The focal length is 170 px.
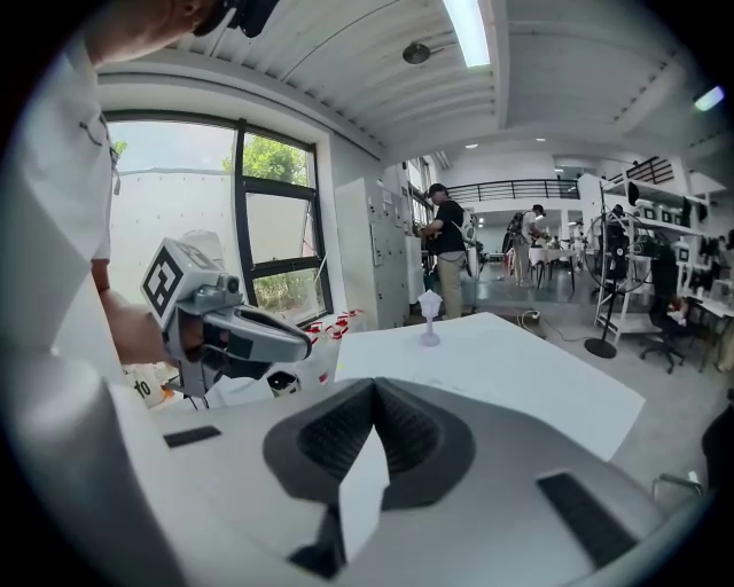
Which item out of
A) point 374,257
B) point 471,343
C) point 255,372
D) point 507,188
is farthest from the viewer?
point 507,188

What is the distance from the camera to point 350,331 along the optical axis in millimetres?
1449

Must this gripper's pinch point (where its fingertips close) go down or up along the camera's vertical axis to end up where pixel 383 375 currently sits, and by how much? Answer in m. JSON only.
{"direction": "down", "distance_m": 0.181}

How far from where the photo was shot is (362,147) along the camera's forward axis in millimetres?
2066

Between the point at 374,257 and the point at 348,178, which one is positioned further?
the point at 348,178

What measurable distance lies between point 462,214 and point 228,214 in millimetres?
2257

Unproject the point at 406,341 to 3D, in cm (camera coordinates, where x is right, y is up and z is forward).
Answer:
(12.4, -18.8, 62.3)

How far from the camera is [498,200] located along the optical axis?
4.91 metres

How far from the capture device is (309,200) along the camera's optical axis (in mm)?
1853

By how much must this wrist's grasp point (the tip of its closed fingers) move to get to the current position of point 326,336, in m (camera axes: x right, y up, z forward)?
(-0.373, -0.318, 1.238)

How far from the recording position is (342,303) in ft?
6.78

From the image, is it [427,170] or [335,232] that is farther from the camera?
[427,170]

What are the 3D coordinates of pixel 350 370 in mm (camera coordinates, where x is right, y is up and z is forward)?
(-68, -237, 481)

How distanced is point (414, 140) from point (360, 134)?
84.4cm

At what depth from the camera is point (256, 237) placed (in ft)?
4.72

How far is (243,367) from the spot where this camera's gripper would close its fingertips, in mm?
155

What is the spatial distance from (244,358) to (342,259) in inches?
72.32

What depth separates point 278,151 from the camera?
4.798 feet

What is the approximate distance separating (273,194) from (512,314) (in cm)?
310.0

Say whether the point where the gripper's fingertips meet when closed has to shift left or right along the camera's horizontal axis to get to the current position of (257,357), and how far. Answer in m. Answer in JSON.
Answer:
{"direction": "left", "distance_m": 0.098}

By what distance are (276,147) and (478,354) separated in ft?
8.09

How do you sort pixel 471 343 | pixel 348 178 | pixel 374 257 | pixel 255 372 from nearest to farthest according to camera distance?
pixel 255 372
pixel 471 343
pixel 374 257
pixel 348 178

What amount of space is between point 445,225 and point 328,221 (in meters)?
1.30

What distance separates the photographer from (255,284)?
144.4cm

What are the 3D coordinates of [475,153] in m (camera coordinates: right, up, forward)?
(3.588, 4.850, 4.581)

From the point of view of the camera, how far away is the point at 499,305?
2190mm

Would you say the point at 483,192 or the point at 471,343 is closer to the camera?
the point at 471,343
